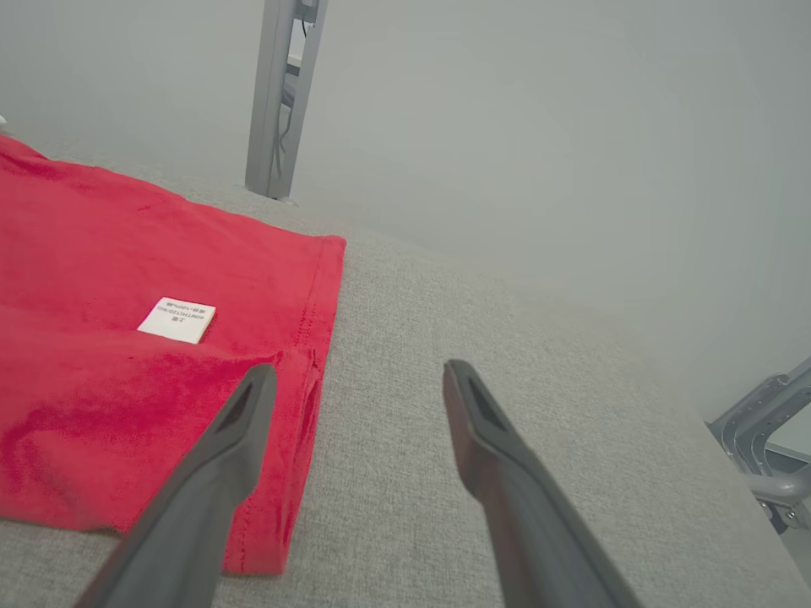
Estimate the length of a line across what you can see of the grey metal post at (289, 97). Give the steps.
True size ≈ 7.4 cm
Endpoints: (253, 93), (309, 100)
Apparent size = √((309 - 253)² + (100 - 93)²) = 56 px
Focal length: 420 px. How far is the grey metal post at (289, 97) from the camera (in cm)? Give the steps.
Distance = focal length · true size / apparent size = 420 · 7.4 / 56 = 55.5 cm
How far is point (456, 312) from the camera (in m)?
0.289
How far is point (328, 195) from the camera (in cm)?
62.6
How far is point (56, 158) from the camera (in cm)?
28.9
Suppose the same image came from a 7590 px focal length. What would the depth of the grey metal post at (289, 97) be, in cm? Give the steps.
Distance = focal length · true size / apparent size = 7590 · 7.4 / 56 = 1003.0 cm
